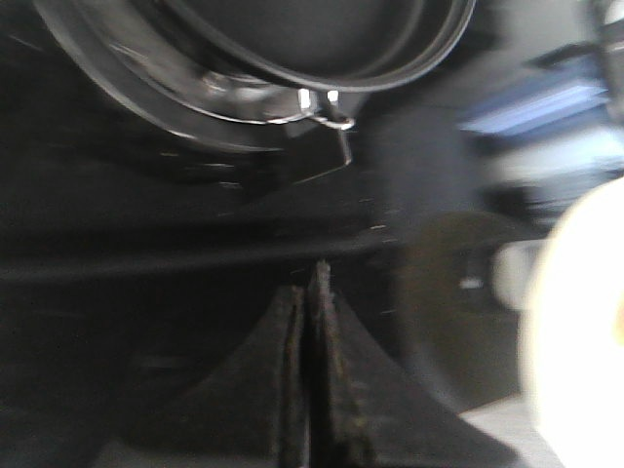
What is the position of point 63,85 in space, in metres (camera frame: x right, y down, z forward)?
(-0.110, -0.056, 0.212)

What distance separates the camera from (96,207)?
209mm

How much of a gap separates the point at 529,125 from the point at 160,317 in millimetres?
282

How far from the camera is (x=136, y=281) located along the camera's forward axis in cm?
21.1

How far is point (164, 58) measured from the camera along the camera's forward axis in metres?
0.221

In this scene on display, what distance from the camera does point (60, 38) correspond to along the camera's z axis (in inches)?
8.43

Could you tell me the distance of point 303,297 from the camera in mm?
122

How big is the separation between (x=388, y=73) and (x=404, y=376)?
13.4 cm

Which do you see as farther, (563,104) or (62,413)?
(563,104)

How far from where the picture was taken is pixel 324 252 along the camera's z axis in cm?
25.5

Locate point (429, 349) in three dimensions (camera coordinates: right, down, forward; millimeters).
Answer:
(66, 78, 274)

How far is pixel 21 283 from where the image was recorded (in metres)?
0.192

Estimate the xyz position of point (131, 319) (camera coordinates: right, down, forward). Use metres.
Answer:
(-0.078, 0.046, 0.207)

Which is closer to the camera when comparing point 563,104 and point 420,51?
point 420,51

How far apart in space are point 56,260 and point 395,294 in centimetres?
17.0

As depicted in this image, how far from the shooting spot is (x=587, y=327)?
0.252m

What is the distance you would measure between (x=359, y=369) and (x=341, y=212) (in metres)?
0.187

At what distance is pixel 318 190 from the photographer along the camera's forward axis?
260 millimetres

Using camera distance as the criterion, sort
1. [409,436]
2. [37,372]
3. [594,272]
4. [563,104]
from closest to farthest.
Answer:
[409,436], [37,372], [594,272], [563,104]

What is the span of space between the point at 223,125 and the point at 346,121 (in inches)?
2.59

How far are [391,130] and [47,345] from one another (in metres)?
0.210

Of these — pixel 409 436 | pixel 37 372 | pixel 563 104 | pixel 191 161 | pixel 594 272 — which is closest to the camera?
pixel 409 436

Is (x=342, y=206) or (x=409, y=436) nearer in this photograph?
(x=409, y=436)
